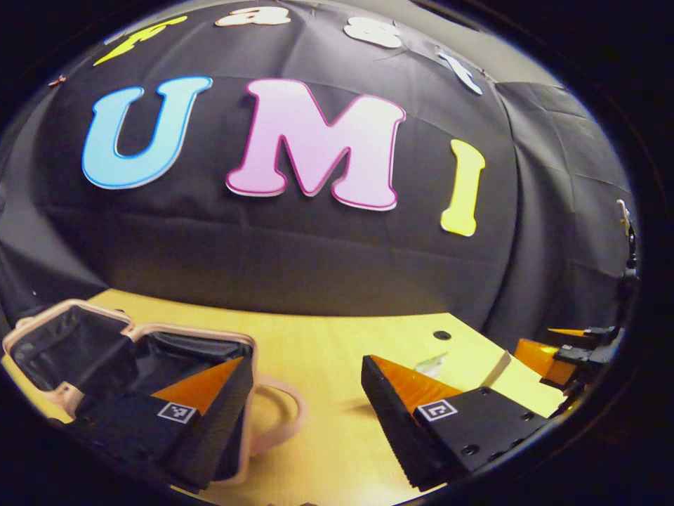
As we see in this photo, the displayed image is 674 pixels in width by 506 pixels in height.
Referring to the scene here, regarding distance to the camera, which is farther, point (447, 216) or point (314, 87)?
point (447, 216)

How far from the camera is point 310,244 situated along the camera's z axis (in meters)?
0.471

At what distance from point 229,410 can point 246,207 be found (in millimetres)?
401

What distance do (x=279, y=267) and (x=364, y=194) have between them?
0.822 ft

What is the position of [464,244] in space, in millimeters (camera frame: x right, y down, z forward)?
(372, -28, 585)

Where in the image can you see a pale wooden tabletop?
[333,436]

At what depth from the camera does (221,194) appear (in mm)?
377

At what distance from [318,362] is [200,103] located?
0.626 m

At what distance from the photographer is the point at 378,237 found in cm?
50.5

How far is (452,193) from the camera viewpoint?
1.698 ft

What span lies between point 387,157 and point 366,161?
0.050 m

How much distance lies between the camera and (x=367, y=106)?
38.8 centimetres

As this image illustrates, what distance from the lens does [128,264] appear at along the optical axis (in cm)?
37.7

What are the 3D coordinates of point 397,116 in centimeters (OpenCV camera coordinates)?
(14.8, -34.7, 41.1)

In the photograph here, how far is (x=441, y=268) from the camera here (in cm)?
58.8

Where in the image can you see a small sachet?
(432,364)

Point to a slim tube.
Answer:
[496, 366]

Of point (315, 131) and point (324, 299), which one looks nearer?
point (315, 131)

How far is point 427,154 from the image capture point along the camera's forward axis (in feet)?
1.530

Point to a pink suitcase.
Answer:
(137,351)
